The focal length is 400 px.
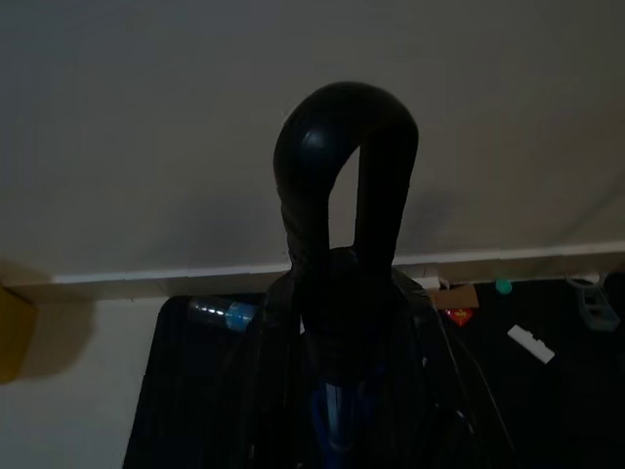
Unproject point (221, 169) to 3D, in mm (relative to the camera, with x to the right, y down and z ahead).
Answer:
(-130, -88, 534)

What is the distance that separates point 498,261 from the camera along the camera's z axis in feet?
2.331

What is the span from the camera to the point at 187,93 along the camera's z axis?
1.433 ft

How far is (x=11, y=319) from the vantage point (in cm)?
79.4

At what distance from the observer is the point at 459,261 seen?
71.2cm

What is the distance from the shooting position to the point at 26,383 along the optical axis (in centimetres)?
78.1

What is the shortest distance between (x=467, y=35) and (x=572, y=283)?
550 mm

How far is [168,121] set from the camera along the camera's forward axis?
46.8 centimetres

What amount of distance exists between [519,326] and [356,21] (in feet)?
1.936

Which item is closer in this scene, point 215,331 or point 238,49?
point 238,49

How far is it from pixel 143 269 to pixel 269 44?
0.530m

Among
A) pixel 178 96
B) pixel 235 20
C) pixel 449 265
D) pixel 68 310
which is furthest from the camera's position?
pixel 68 310

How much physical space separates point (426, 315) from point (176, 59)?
41.4 centimetres

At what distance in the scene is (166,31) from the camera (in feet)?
1.250

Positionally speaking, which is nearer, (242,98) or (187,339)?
(242,98)

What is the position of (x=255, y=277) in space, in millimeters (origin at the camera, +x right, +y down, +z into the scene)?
(-118, 80, 758)

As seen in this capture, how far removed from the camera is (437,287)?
0.746 meters

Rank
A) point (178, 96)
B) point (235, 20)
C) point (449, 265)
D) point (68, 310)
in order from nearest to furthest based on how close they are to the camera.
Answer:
point (235, 20)
point (178, 96)
point (449, 265)
point (68, 310)

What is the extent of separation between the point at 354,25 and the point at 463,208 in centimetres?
33.4

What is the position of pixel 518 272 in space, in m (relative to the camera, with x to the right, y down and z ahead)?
(0.373, 0.069, 0.736)

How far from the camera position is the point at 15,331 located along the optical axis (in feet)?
2.612

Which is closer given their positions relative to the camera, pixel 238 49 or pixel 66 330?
pixel 238 49

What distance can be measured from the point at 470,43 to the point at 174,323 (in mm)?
699
